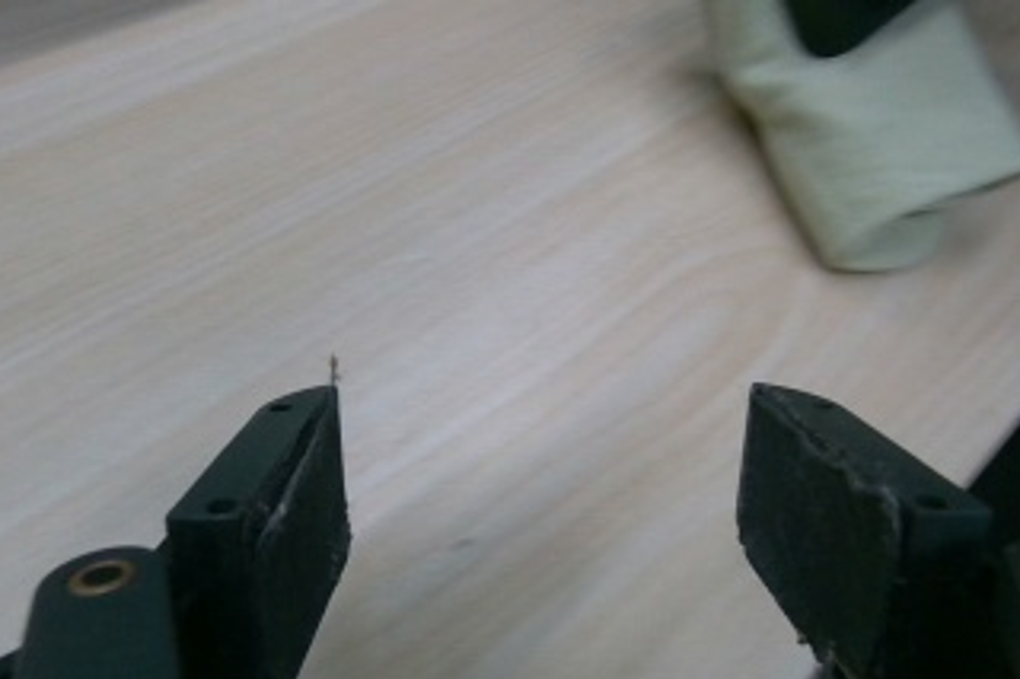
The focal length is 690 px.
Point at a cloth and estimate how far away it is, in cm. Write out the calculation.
Pixel: (874, 145)
Edge pixels: (766, 156), (975, 42)
Size in pixels = √((975 − 766)² + (156 − 42)²) = 238 px
True size ≈ 5.7 cm
Distance = focal length × true size / size in pixels = 690 × 5.7 / 238 = 16.5 cm
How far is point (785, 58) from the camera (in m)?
0.17
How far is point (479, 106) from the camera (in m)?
0.18
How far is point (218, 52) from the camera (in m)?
0.18
